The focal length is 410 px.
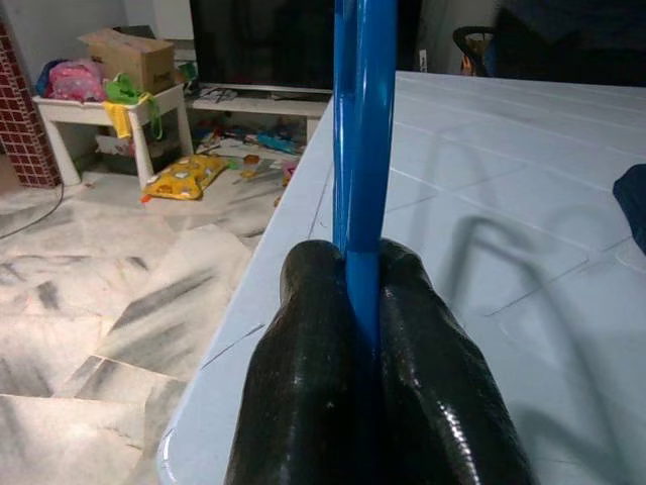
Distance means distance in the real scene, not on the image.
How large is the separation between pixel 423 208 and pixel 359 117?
0.23m

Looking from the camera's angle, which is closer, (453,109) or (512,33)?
(453,109)

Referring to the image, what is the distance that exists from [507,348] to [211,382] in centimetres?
12.9

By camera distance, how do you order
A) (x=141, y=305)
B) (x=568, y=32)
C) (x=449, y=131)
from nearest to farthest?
(x=449, y=131)
(x=568, y=32)
(x=141, y=305)

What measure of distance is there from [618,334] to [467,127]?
1.090 feet

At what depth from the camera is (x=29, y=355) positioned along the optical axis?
101.7cm

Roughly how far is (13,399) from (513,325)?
3.681 ft

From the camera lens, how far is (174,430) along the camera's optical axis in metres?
0.14

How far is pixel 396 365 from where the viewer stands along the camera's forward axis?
0.06 meters

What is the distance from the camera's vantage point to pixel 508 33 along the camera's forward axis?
900mm

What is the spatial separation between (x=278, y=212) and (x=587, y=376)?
195mm

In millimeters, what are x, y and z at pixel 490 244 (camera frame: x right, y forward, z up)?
(102, 259, 0)

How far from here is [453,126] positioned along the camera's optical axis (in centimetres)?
47.7

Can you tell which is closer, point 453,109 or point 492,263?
point 492,263

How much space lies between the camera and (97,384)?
956 millimetres

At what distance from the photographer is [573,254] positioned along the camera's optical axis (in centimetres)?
25.6

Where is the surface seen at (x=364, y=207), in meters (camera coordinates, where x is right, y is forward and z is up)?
(0.007, 0.076, 0.007)

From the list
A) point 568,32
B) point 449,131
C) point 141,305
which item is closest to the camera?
point 449,131

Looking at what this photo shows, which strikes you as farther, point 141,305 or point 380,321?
point 141,305

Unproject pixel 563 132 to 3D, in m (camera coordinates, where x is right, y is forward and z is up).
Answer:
(0.277, 0.480, 0.131)

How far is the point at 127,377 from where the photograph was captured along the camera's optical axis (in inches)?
38.38

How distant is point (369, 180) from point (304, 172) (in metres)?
0.27

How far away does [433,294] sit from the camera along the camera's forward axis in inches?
3.00
